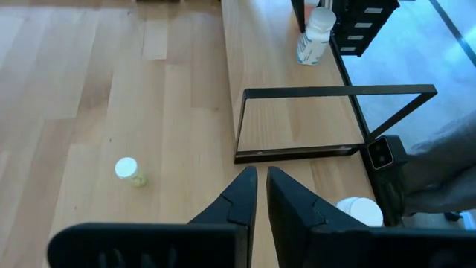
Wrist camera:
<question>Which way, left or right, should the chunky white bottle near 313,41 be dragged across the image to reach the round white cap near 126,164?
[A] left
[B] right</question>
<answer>[A]</answer>
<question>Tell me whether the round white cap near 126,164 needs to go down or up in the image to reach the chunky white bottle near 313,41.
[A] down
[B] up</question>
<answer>[B]</answer>
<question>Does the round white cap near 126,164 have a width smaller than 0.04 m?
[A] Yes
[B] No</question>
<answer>[A]</answer>
